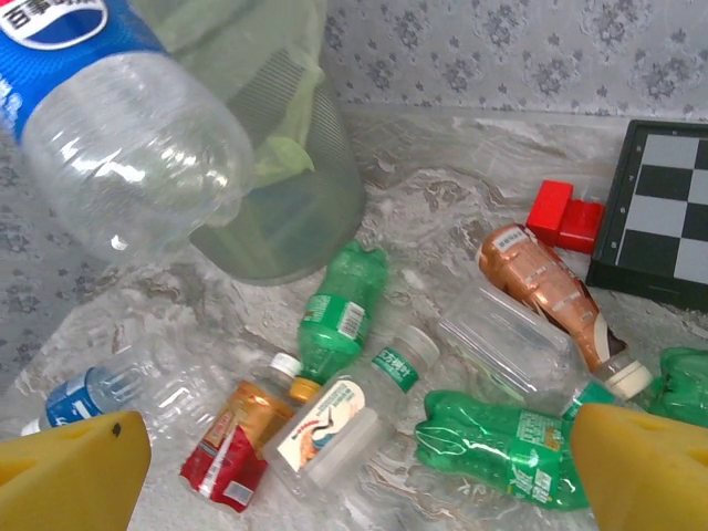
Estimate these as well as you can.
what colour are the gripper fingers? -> the gripper fingers are yellow.
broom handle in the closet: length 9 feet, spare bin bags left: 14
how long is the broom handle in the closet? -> 9 feet
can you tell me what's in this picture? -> a bunch of plastic bottles are scattered on a marble-patterned surface near a mesh bin with a bag in it, with a checkered board and something red off to the right.
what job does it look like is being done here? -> it looks like empty plastic bottles are being cleared up, probably into the bin.
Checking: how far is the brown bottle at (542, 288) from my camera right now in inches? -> 13.7 inches
